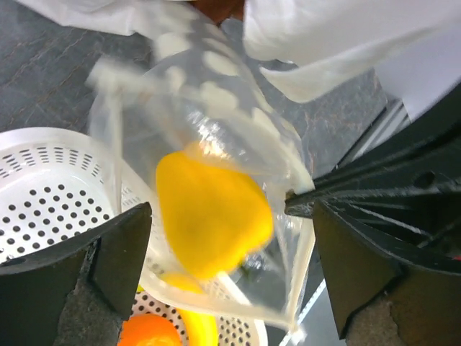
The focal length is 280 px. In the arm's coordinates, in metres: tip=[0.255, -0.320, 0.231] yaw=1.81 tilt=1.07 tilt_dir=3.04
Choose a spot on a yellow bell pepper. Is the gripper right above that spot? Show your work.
Yellow bell pepper: at (217, 215)
Spot straight below the gripper: (206, 208)
Error right in the image ≈ 0.006 m
Error up in the image ≈ -0.006 m
Image right, in the arm's axes = (cos(yaw), sin(yaw)) = (cos(1.81), sin(1.81)) = (-0.237, 0.972)
Image up, in the arm's axes = (-sin(yaw), cos(yaw)) = (-0.972, -0.237)
Move = error right * image right + error up * image up = 0.006 * (-0.237, 0.972) + (-0.006) * (-0.972, -0.237) = (0.004, 0.007) m
Goal = tip + move = (0.255, -0.320) + (0.004, 0.007) = (0.259, -0.313) m
Distance to move = sqrt(0.004^2 + 0.007^2) = 0.008 m
Lined up (within 0.02 m)? 0.008 < 0.02, so yes
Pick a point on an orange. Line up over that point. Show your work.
Orange: at (148, 329)
Spot straight below the gripper: (206, 208)
Error right in the image ≈ 0.002 m
Error up in the image ≈ -0.126 m
Image right, in the arm's axes = (cos(yaw), sin(yaw)) = (cos(1.81), sin(1.81)) = (-0.237, 0.972)
Image up, in the arm's axes = (-sin(yaw), cos(yaw)) = (-0.972, -0.237)
Move = error right * image right + error up * image up = 0.002 * (-0.237, 0.972) + (-0.126) * (-0.972, -0.237) = (0.122, 0.032) m
Goal = tip + move = (0.255, -0.320) + (0.122, 0.032) = (0.377, -0.288) m
Distance to move = sqrt(0.122^2 + 0.032^2) = 0.126 m
Already lined up (within 0.02 m)? 0.126 >= 0.02, so no
